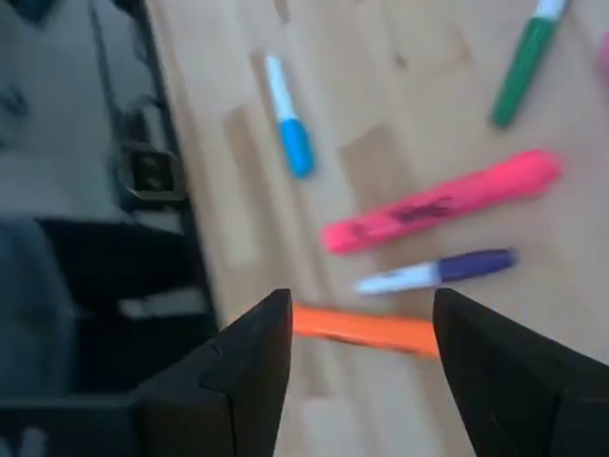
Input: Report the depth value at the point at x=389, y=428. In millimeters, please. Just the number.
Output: 221
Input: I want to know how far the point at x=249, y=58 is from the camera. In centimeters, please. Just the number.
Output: 29.9
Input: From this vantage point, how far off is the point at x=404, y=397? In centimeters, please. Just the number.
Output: 21.6
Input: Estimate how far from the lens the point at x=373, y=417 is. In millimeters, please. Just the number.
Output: 228
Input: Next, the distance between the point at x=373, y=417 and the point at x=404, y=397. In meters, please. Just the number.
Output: 0.024
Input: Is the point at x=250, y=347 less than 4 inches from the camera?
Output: Yes.
